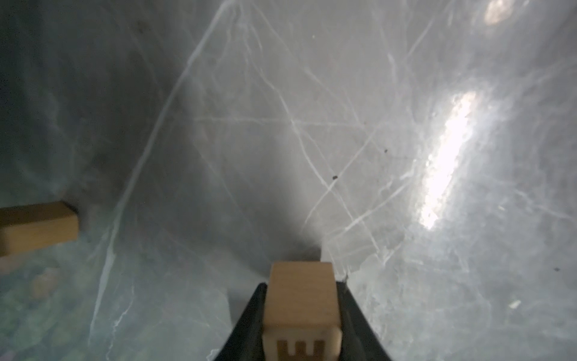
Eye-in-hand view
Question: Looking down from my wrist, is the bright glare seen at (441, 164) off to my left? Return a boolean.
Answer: False

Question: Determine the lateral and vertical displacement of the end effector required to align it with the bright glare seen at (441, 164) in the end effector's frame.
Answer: 6.0 cm to the right and 5.4 cm up

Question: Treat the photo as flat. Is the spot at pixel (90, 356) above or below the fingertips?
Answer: Below

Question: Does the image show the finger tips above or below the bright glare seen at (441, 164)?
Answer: Below

